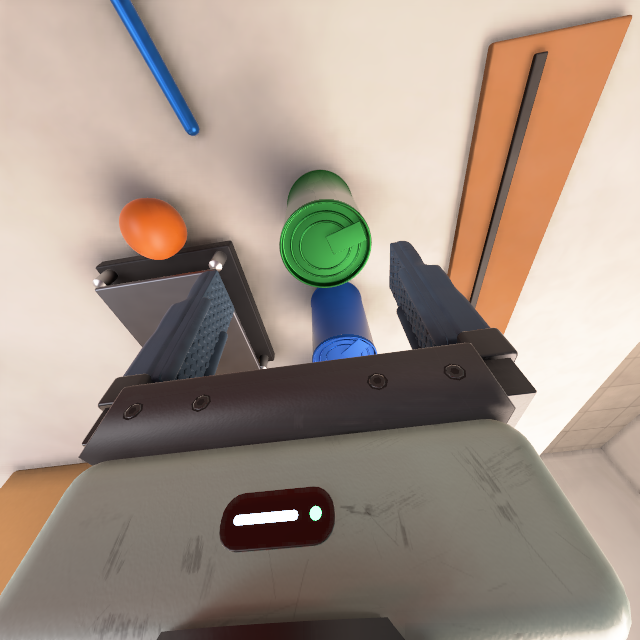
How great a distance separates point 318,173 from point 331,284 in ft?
0.327

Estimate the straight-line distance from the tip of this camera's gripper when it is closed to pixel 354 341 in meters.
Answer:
0.103

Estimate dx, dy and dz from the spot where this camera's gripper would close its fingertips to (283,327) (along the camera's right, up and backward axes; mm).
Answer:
(-40, -34, -191)

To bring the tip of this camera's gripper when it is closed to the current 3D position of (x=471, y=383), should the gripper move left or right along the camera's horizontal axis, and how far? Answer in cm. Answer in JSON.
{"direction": "right", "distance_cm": 4.1}

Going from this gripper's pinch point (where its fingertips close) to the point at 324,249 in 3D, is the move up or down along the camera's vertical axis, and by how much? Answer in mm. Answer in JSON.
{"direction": "up", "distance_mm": 24}

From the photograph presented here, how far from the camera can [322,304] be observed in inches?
10.83

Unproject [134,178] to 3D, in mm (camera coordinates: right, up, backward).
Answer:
(-161, 123, -228)

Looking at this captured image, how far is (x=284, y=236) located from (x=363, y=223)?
2.04 inches

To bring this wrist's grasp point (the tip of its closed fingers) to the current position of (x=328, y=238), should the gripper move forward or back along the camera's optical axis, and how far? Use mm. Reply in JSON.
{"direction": "forward", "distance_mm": 21}

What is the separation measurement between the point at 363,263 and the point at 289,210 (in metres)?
0.063

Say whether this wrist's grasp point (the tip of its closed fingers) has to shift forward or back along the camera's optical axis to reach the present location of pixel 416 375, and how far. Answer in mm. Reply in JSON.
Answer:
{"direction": "back", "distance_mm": 90}

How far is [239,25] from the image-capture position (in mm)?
174

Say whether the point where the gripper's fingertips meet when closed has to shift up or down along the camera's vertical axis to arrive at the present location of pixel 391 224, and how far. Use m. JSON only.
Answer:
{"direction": "up", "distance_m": 0.071}

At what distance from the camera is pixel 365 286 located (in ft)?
1.010

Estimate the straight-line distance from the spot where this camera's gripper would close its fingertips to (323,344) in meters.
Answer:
0.093

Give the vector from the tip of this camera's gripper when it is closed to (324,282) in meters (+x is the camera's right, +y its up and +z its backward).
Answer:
(0.011, 0.004, -0.045)

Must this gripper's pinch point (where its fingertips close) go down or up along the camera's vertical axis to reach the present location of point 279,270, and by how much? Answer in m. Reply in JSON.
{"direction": "up", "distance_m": 0.031}

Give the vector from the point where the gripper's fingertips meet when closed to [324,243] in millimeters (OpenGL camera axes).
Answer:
(11, 27, -25)

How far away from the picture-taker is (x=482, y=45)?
0.605 feet

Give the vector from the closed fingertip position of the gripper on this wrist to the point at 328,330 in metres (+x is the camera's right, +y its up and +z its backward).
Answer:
(0.016, -0.034, -0.089)
